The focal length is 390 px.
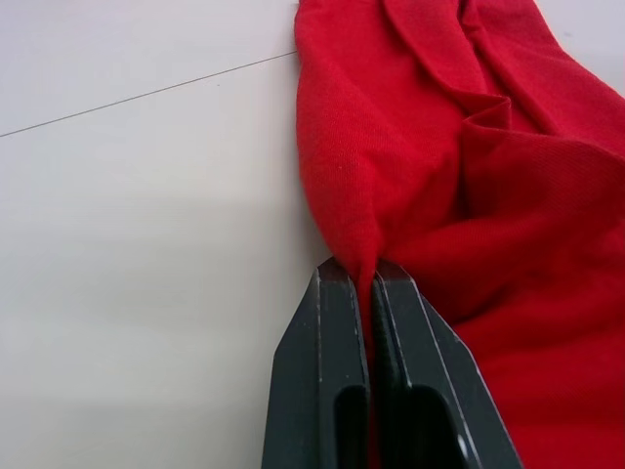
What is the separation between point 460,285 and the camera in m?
0.089

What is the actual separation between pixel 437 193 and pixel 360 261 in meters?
0.045

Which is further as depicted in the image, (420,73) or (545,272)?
(420,73)

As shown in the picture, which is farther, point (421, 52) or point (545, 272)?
point (421, 52)

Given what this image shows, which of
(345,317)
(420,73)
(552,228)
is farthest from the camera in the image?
(420,73)

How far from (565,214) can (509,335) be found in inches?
1.25

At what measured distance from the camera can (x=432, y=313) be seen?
2.69 inches

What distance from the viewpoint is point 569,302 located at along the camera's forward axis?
0.304 feet

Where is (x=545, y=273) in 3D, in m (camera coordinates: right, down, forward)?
(0.059, 0.010, 0.096)

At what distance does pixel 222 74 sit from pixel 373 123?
9.8 centimetres

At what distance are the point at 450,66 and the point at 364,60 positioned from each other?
0.037 meters

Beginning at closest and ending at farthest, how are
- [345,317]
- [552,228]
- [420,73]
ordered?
1. [345,317]
2. [552,228]
3. [420,73]

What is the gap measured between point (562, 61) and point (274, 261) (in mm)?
166

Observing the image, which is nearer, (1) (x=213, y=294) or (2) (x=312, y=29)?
(1) (x=213, y=294)

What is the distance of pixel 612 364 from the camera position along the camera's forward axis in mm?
86

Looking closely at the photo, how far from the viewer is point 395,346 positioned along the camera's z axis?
0.063 metres

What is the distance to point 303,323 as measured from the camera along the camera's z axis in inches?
2.62

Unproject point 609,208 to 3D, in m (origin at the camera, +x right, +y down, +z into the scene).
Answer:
(0.071, -0.006, 0.090)

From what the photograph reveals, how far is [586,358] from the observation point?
0.087 m

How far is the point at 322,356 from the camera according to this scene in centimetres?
5.9

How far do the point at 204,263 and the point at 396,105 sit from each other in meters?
0.094

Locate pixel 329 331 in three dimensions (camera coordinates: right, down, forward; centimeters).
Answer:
(0.3, 1.6, 6.3)

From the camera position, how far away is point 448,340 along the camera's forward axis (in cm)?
6.4
